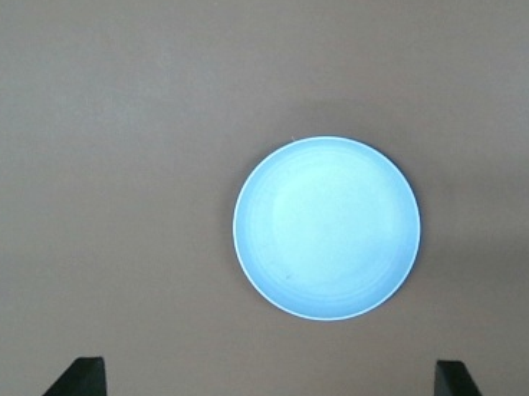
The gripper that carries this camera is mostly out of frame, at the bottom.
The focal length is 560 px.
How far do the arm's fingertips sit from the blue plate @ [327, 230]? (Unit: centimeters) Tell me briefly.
Around 44.7 centimeters to the blue plate.
